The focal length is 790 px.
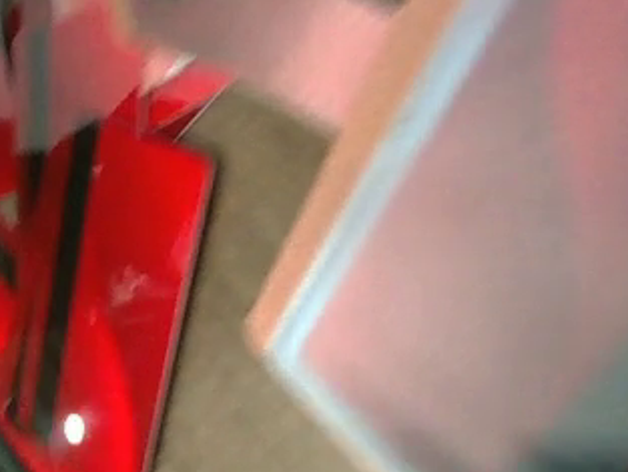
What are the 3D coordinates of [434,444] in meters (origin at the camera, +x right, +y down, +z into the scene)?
(0.017, 0.030, 0.115)

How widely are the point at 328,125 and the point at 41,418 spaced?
11.3 cm

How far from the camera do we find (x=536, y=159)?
108mm

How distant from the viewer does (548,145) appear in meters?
0.107

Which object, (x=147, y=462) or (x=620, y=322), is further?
(x=147, y=462)

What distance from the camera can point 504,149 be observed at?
0.111m

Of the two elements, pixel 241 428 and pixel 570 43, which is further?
pixel 241 428

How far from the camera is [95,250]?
0.586ft

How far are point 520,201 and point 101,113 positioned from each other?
106 millimetres

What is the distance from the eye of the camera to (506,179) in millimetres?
110

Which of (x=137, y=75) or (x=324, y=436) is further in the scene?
(x=137, y=75)

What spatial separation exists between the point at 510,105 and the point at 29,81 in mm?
138

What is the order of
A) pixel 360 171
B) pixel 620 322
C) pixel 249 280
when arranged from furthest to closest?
pixel 249 280
pixel 360 171
pixel 620 322

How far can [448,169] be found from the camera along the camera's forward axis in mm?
116

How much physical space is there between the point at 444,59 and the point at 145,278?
0.269ft

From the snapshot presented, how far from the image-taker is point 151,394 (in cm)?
16.6

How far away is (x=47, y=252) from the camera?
0.194m

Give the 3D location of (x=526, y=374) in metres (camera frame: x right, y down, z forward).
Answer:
(0.028, 0.018, 0.107)

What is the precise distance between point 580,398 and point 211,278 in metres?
0.078

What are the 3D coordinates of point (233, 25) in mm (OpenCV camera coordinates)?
(-13, -33, 126)

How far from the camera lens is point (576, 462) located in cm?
10.3

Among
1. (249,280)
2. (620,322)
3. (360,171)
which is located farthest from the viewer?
(249,280)

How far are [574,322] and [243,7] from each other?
6.8cm
